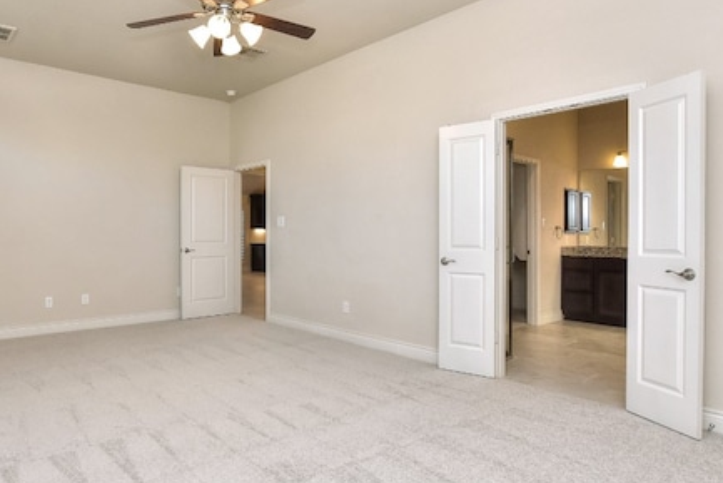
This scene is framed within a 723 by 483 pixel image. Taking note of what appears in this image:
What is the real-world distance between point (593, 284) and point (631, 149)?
3.56 metres

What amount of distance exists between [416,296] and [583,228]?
344 cm

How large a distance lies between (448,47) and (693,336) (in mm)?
2803

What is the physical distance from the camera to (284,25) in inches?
128

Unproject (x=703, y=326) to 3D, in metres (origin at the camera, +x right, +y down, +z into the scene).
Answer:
(1.93, 0.50, 3.14)

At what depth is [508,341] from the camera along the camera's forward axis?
4898 millimetres

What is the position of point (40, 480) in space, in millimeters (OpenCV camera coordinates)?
(-1452, 1085, 2036)

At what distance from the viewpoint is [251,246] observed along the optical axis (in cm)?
1517

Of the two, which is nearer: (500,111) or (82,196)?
(500,111)

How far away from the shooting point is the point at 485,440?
9.14 ft

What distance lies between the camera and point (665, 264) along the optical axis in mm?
3168

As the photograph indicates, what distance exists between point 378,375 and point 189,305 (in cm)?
329

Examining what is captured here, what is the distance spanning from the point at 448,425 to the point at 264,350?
2.22 meters

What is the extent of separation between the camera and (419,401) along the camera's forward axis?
11.1ft

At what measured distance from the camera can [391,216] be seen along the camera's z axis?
4841 mm

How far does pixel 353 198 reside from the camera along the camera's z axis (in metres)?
5.19

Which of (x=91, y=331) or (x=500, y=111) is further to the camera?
(x=91, y=331)

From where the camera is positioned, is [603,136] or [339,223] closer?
[339,223]

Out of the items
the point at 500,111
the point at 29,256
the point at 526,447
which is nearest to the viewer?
the point at 526,447

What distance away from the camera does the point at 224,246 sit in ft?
21.8

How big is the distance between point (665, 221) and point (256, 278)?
424 inches

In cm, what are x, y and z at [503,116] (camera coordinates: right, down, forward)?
(106, -95, 405)

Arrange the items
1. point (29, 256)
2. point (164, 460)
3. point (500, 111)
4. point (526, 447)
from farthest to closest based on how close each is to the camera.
point (29, 256) → point (500, 111) → point (526, 447) → point (164, 460)
